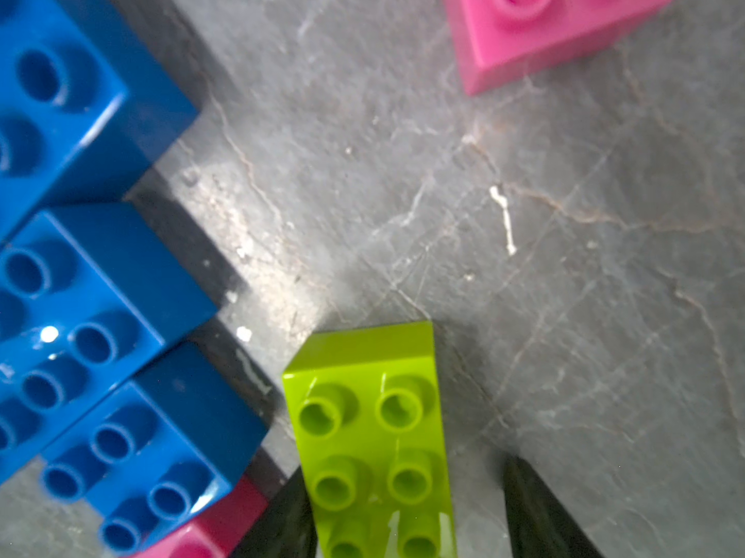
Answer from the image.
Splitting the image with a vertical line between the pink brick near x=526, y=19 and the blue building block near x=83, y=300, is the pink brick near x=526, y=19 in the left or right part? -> right
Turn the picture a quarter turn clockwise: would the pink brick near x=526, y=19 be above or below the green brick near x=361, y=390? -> below
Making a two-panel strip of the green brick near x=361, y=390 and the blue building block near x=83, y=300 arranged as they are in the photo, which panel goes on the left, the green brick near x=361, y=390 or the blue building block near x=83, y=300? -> the blue building block
